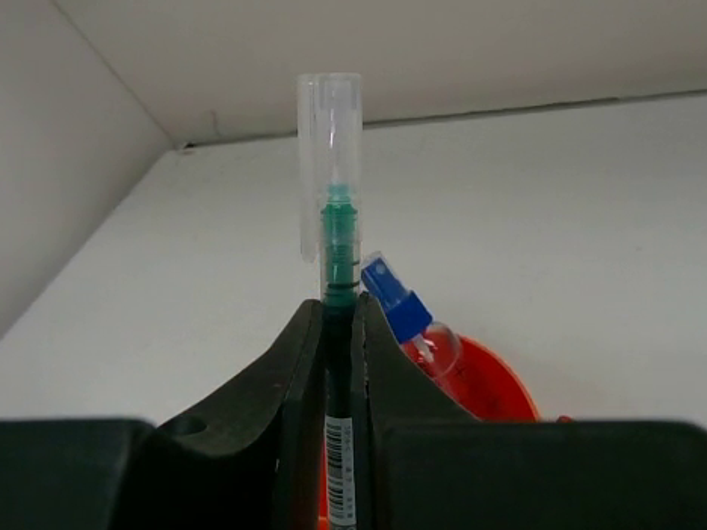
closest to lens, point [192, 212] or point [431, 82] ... point [431, 82]
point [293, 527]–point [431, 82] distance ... 58.0 centimetres
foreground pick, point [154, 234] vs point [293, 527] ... point [293, 527]
